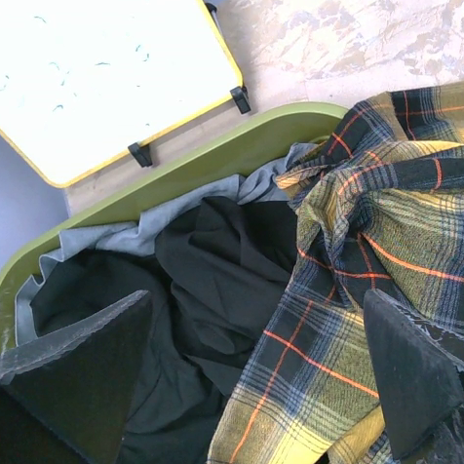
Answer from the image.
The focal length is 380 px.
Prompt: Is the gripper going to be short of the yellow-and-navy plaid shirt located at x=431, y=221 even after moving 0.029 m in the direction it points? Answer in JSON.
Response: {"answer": true}

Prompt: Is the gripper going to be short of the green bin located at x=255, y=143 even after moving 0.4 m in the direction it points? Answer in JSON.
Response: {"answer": false}

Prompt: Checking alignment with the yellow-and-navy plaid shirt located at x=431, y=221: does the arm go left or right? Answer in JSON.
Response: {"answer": "right"}

